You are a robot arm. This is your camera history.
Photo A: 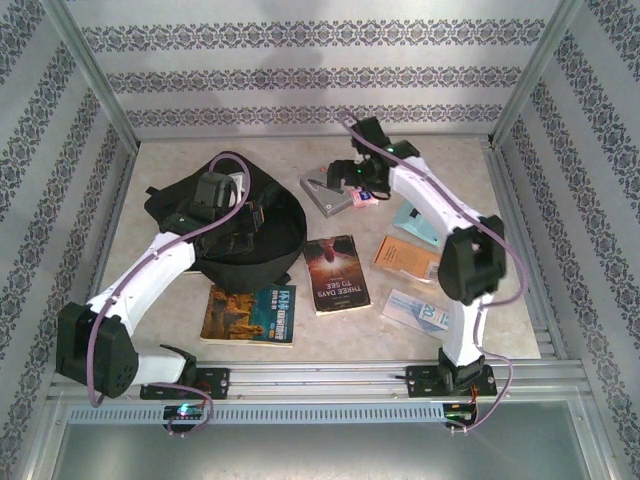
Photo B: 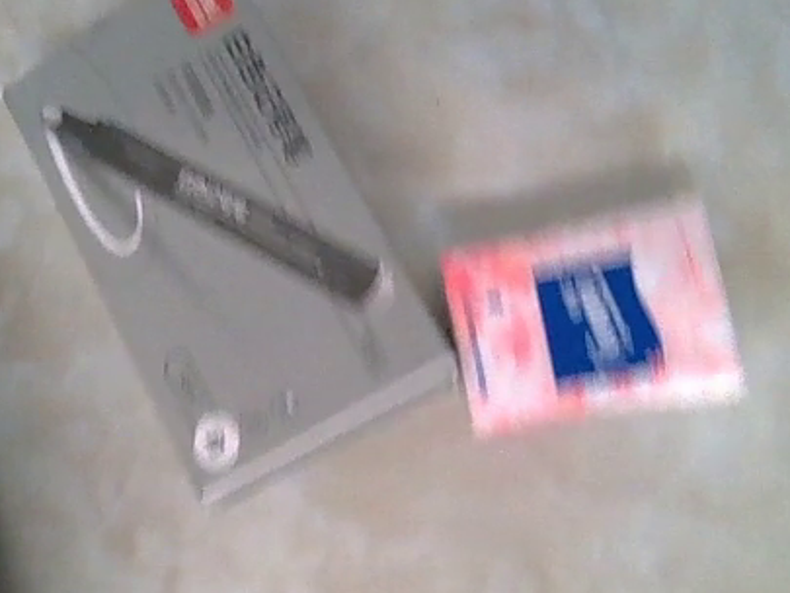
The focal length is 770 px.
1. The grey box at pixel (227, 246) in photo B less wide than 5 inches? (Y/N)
Y
